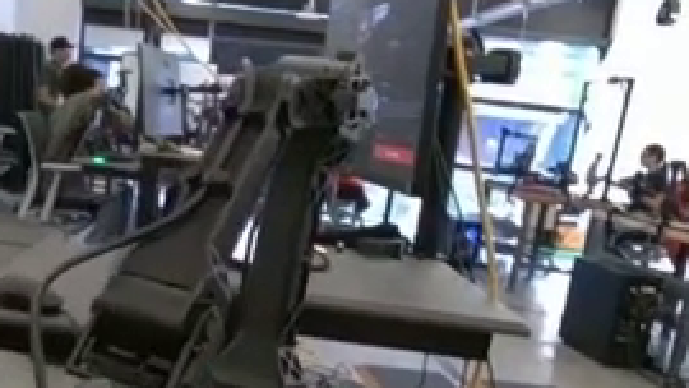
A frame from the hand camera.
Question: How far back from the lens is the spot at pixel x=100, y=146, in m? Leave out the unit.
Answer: 4.62

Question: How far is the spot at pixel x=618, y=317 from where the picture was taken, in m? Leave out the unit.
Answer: 4.78

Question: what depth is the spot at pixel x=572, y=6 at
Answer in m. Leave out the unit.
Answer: 5.77

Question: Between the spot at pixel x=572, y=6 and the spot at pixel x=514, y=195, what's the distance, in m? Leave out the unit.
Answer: 1.28

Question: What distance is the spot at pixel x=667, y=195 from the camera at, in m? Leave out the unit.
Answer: 5.03

